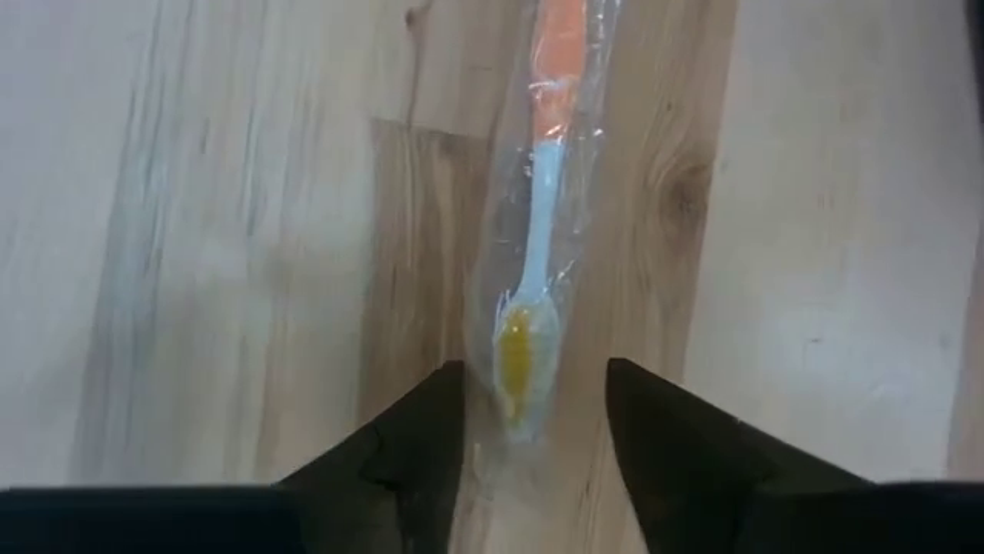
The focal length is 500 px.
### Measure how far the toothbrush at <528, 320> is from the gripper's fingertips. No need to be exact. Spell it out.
One centimetre.

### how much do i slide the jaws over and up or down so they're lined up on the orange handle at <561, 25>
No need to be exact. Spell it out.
Right by one centimetre / up by seven centimetres.

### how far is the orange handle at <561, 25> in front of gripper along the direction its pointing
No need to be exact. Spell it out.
Three centimetres.

